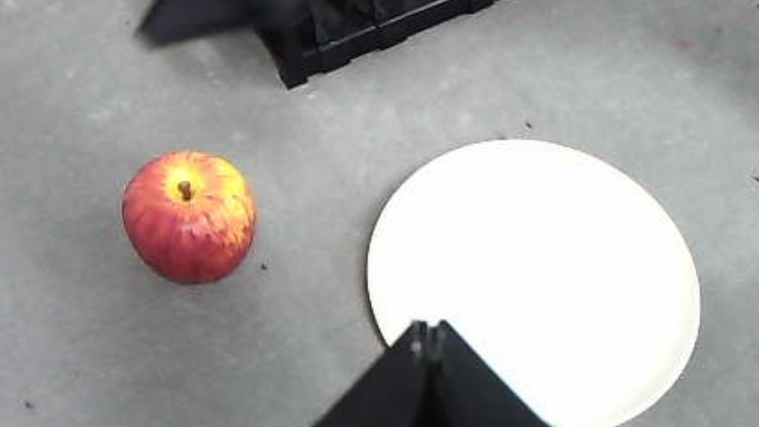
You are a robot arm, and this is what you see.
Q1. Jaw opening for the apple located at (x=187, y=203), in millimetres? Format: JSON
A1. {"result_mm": 72}

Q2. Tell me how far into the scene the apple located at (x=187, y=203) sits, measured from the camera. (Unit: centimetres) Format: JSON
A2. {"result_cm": 45.5}

